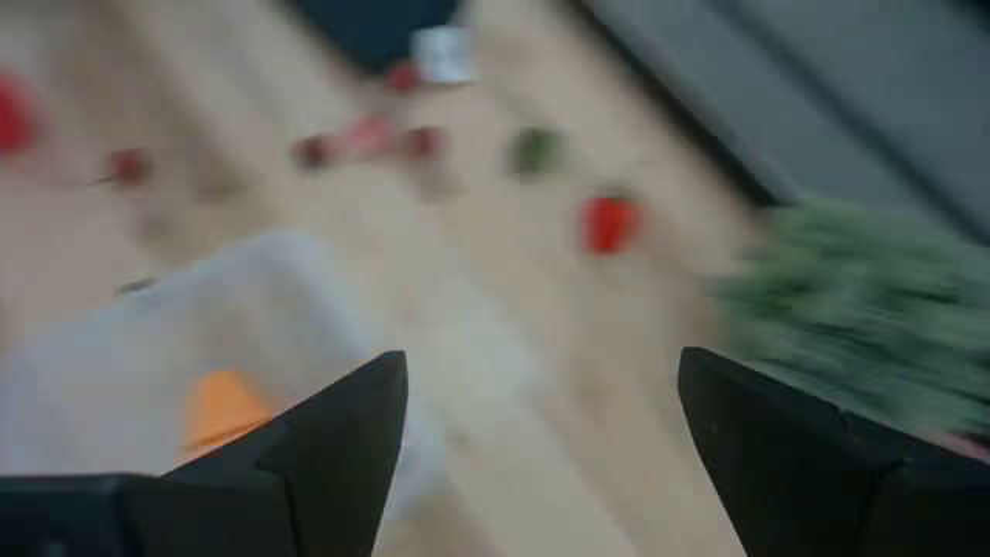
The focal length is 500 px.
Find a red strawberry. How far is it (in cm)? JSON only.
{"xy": [610, 217], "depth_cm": 36.1}
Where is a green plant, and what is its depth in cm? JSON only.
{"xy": [857, 299], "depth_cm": 24.8}
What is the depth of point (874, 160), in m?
0.474
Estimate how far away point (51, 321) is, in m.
0.315
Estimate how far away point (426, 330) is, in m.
0.345
